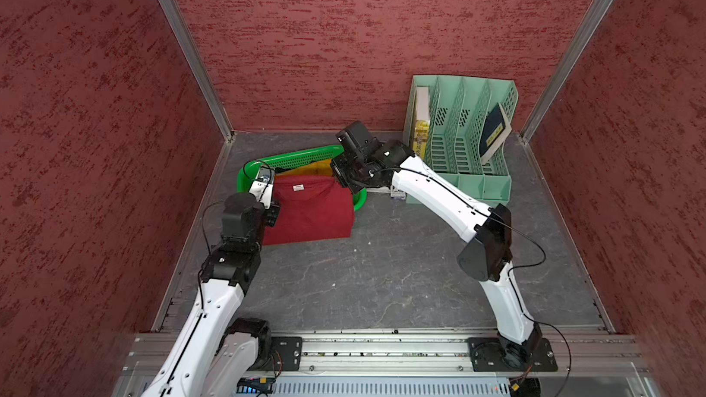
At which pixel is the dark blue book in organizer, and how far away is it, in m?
(497, 127), 1.040 m
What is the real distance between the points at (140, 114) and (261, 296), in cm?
56.3
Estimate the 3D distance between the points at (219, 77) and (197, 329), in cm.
85.8
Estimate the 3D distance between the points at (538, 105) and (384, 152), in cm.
82.9
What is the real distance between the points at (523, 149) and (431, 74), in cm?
49.6
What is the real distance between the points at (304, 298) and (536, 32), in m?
1.031
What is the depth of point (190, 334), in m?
0.458
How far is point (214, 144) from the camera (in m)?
1.182
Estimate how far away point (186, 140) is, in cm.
98.9
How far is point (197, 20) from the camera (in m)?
0.921
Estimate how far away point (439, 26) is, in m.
0.926
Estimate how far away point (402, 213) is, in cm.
101.0
